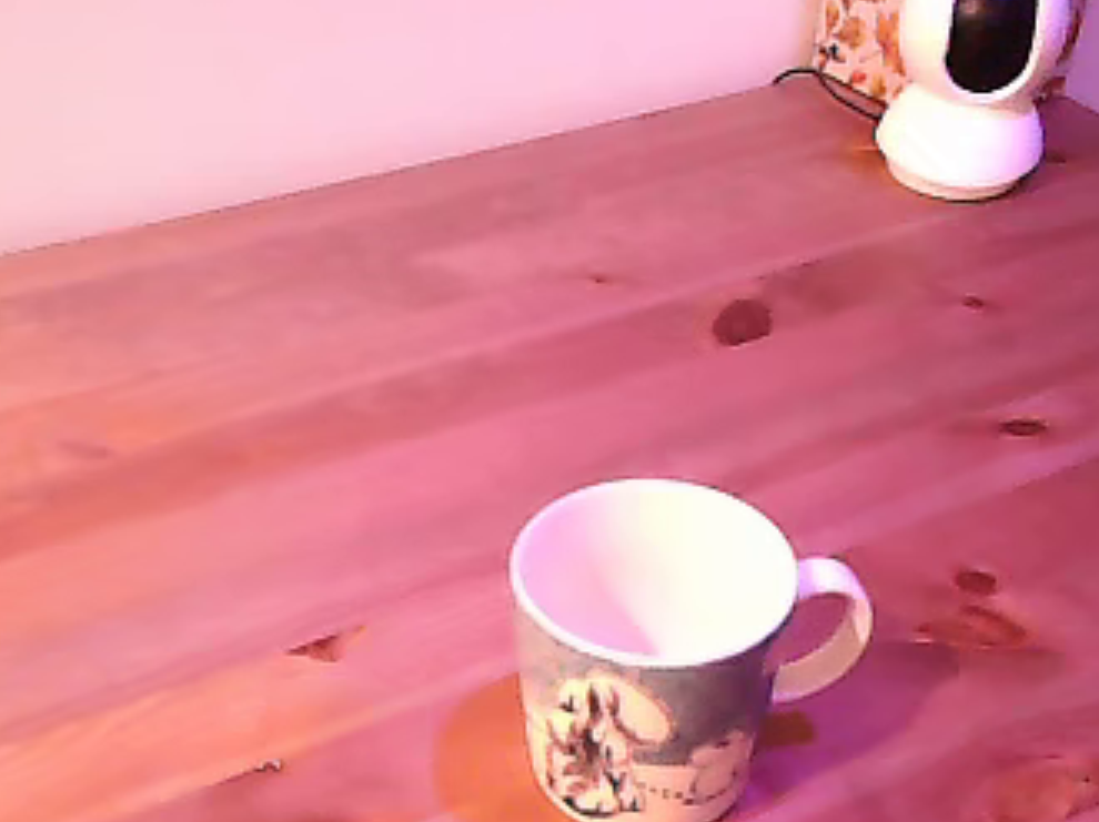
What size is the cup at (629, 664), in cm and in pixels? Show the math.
True size ≈ 10.3 cm
Opposite edges: (536, 774), (758, 513)
Size in the image = √((758 − 536)² + (774 − 513)²) = 343 px
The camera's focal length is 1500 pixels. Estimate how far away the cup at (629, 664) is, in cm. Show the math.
Distance from the camera = focal length × true size / size in the image = 1500 × 10.3 / 343 = 45.0 cm
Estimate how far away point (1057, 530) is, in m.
0.599
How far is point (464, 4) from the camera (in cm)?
79.4
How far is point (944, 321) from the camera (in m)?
0.727
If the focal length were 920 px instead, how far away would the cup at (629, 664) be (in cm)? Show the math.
Distance from the camera = focal length × true size / size in the image = 920 × 10.3 / 343 = 27.6 cm
